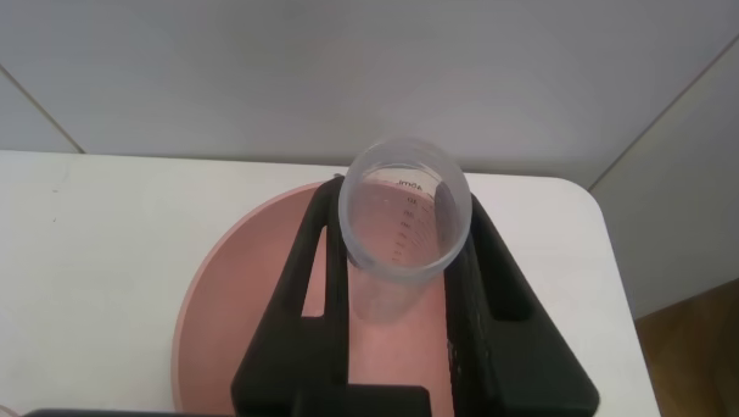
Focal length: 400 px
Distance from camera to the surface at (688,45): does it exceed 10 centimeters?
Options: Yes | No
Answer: Yes
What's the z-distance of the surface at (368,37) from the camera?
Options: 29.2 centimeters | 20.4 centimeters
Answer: 20.4 centimeters
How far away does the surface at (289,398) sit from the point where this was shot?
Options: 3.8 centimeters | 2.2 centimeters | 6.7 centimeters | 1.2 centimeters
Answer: 6.7 centimeters
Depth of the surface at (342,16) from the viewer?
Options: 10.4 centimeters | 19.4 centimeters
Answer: 19.4 centimeters
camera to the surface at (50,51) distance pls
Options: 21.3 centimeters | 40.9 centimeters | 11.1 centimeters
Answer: 21.3 centimeters
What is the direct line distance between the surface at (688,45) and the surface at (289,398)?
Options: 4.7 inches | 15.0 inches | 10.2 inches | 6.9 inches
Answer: 10.2 inches
